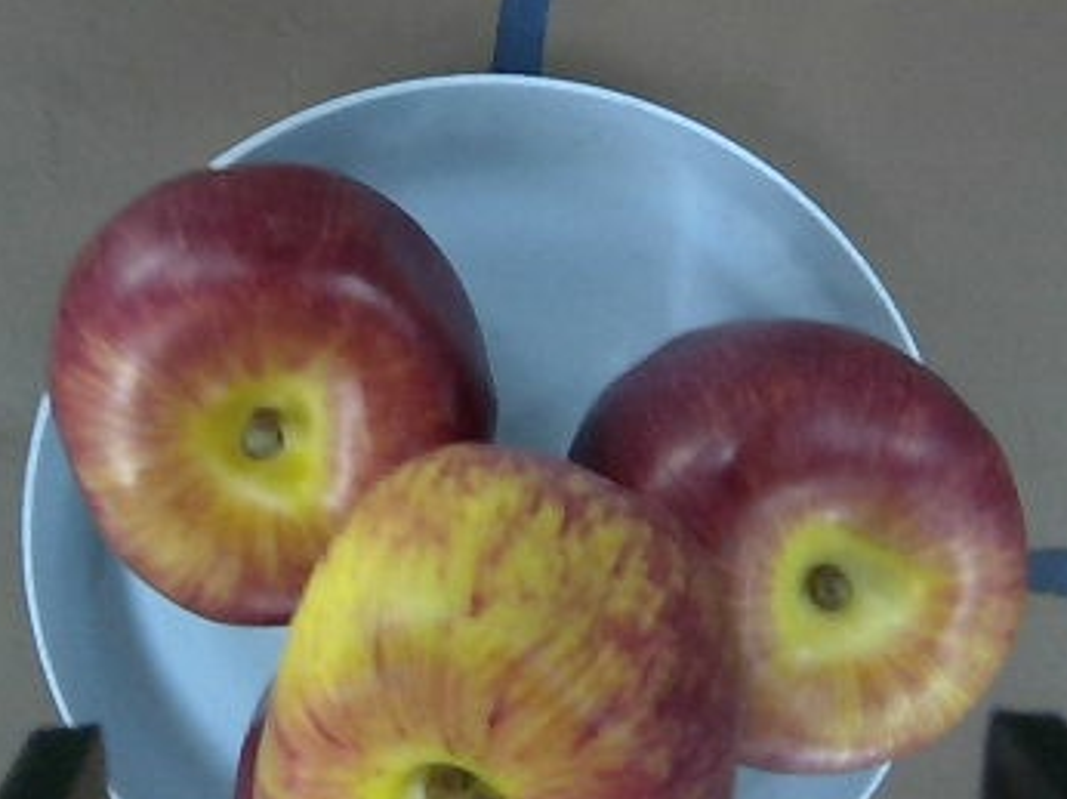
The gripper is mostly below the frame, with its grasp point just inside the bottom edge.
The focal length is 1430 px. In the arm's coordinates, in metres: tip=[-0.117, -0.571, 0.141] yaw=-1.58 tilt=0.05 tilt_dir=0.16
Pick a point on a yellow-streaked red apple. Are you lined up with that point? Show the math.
Yellow-streaked red apple: at (482, 788)
Where the gripper would land: (536, 732)
Offset right in the image ≈ -0.006 m
Offset up in the image ≈ -0.009 m
Image right, in the arm's axes = (cos(yaw), sin(yaw)) = (cos(-1.58), sin(-1.58)) = (-0.009, -1.000)
Image up, in the arm's axes = (-sin(yaw), cos(yaw)) = (1.000, -0.009)
Move = offset right · image right + offset up · image up = -0.006 · (-0.009, -1.000) + (-0.009) · (1.000, -0.009) = (-0.009, 0.006) m
New position = tip + move = (-0.117, -0.571) + (-0.009, 0.006) = (-0.126, -0.565) m
Distance to move = √((-0.009)² + 0.006²) = 0.011 m
Lined up (within 0.02 m)? 0.011 < 0.02, so yes
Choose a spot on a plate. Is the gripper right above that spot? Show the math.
Plate: at (605, 226)
Where the gripper would land: (536, 732)
Offset right in the image ≈ 0.022 m
Offset up in the image ≈ 0.054 m
Image right, in the arm's axes = (cos(yaw), sin(yaw)) = (cos(-1.58), sin(-1.58)) = (-0.009, -1.000)
Image up, in the arm's axes = (-sin(yaw), cos(yaw)) = (1.000, -0.009)
Move = offset right · image right + offset up · image up = 0.022 · (-0.009, -1.000) + 0.054 · (1.000, -0.009) = (0.054, -0.022) m
New position = tip + move = (-0.117, -0.571) + (0.054, -0.022) = (-0.063, -0.593) m
Distance to move = √(0.054² + (-0.022)²) = 0.058 m
Lined up (within 0.02 m)? 0.058 ≥ 0.02, so no
